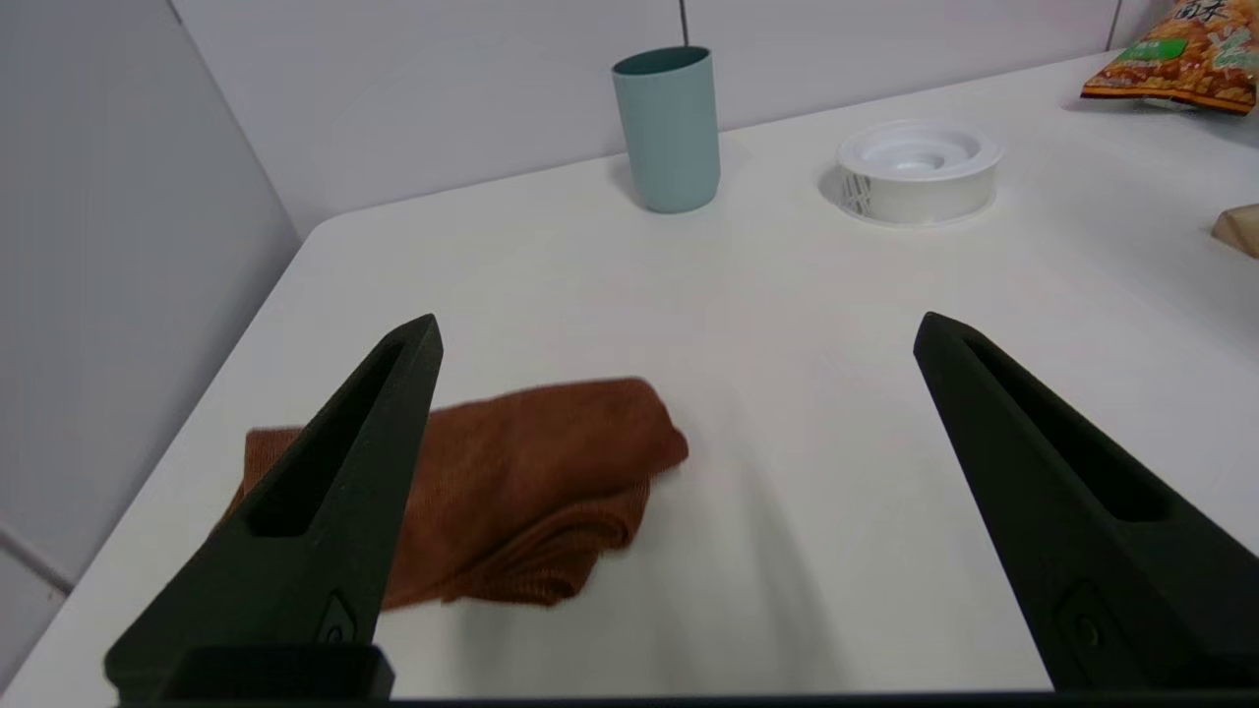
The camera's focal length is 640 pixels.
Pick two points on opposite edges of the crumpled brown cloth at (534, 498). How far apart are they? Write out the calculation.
Real size: about 9.3 cm
Endpoints: (532, 389), (536, 603)
Size in the image = sqrt((536 - 532)^2 + (603 - 389)^2) = 214 px
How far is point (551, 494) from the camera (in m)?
0.242
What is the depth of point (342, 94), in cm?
53.9
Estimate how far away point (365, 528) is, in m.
0.085
